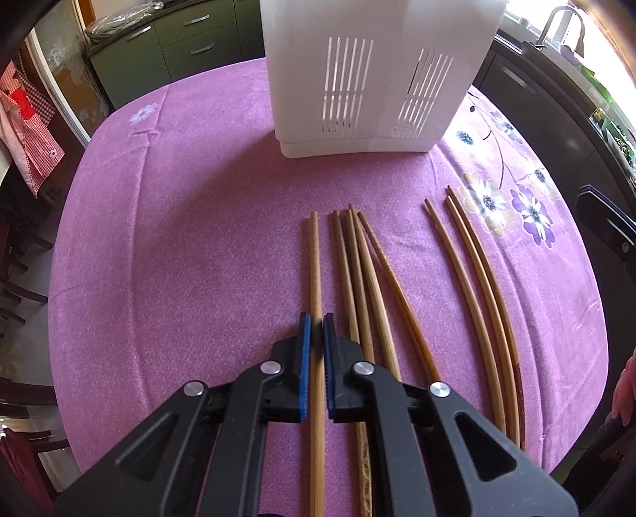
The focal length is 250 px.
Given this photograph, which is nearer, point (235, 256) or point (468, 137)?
point (235, 256)

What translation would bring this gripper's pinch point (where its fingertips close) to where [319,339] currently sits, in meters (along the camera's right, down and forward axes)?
(0.003, 0.006, -0.008)

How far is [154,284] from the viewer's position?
5.27 inches

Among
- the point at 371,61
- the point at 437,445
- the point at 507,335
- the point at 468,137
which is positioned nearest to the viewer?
the point at 437,445

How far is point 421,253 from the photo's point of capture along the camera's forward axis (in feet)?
0.485

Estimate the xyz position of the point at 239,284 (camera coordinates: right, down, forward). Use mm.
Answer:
(-44, 13, 137)

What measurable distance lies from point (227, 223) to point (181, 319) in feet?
0.221

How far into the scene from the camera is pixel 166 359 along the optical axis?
0.118 m

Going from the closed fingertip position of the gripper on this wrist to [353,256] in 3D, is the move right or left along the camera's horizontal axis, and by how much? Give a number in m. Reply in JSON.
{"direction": "right", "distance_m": 0.023}

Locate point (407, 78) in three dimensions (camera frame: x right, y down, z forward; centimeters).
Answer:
(5.6, -11.0, 10.9)

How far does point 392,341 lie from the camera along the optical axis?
12.4 cm

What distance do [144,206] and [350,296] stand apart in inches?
6.57

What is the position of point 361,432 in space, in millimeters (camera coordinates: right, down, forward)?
(25, 93, 107)

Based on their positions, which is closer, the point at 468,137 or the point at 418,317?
the point at 418,317

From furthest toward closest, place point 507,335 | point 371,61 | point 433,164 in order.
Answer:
1. point 433,164
2. point 507,335
3. point 371,61

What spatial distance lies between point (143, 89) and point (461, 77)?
167.9 cm

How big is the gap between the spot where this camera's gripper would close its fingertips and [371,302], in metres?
0.035

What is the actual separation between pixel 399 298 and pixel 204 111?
24.7cm

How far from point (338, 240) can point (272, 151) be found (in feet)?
0.299

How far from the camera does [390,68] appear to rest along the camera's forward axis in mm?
103

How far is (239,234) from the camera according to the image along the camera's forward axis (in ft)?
0.486

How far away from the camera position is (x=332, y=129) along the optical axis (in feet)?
0.484

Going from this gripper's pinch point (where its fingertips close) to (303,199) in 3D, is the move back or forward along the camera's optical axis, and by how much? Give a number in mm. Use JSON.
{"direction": "forward", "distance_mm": 28}

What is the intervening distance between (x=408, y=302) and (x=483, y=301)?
0.198 ft

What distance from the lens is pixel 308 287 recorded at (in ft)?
0.452

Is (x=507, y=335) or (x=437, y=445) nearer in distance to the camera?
(x=437, y=445)

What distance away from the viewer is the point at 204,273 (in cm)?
13.8
